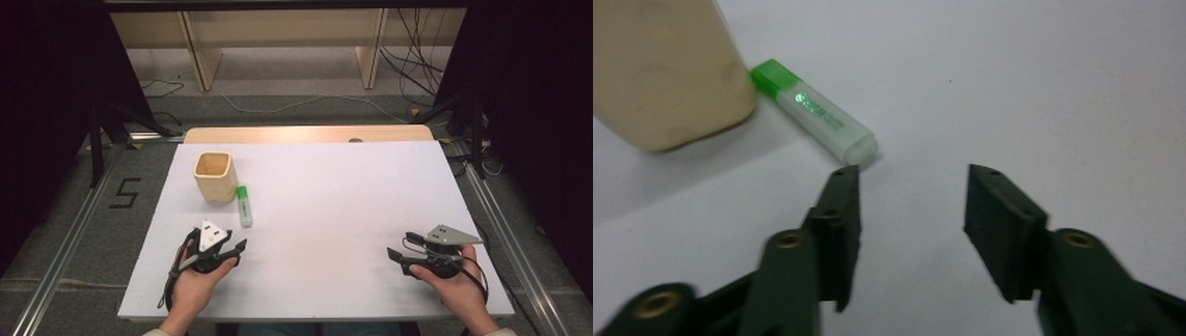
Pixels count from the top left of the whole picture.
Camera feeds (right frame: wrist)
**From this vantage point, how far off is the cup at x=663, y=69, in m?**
0.155 m

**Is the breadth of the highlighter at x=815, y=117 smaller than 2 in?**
yes

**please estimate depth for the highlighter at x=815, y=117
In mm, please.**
191 mm

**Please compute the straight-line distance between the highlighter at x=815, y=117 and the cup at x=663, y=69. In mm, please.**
81 mm

